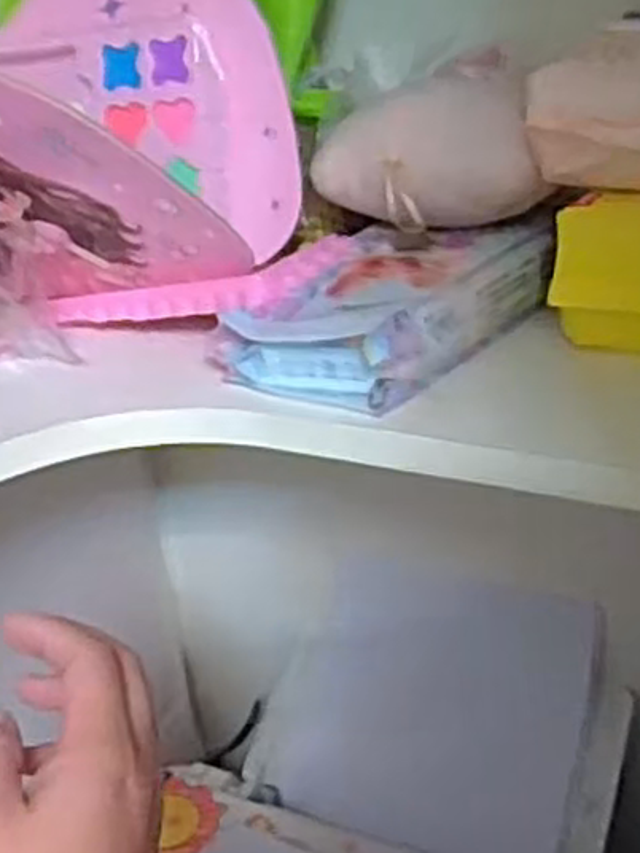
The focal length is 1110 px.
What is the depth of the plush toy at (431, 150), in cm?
53.5
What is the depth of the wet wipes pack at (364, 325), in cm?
52.8
